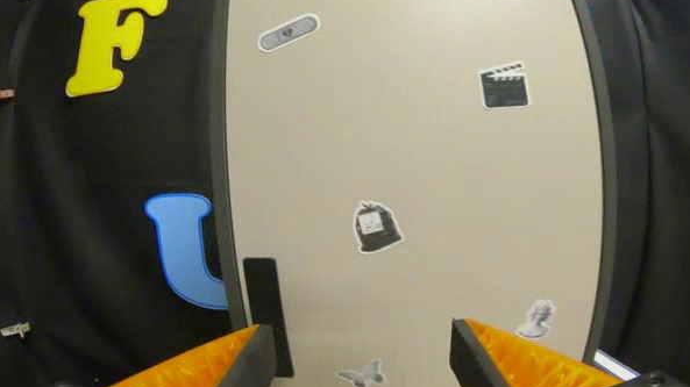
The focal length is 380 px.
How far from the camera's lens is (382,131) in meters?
0.305

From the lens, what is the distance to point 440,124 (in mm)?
301

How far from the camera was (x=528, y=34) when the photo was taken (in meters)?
0.283

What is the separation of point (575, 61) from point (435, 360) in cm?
34.6

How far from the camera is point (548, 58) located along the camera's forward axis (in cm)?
28.4

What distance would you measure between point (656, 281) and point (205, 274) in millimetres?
1139

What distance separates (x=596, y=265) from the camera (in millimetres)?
301

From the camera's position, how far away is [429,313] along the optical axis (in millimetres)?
319

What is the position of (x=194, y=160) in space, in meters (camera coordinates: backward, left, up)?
(-0.736, 0.307, 0.072)

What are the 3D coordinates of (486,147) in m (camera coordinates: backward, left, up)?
(-0.299, -0.118, 0.043)

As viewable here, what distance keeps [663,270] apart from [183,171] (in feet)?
4.020

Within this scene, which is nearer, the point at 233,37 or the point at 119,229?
the point at 233,37

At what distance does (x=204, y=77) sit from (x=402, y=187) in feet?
1.982

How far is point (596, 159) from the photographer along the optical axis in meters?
0.290

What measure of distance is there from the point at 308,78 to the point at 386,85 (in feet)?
0.216

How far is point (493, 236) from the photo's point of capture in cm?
30.7

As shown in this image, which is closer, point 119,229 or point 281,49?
point 281,49

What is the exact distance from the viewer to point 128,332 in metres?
0.757

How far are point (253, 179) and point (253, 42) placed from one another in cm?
13.9

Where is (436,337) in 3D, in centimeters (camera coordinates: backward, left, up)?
(-32.1, -8.2, -15.4)

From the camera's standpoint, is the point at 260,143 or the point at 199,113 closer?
the point at 260,143
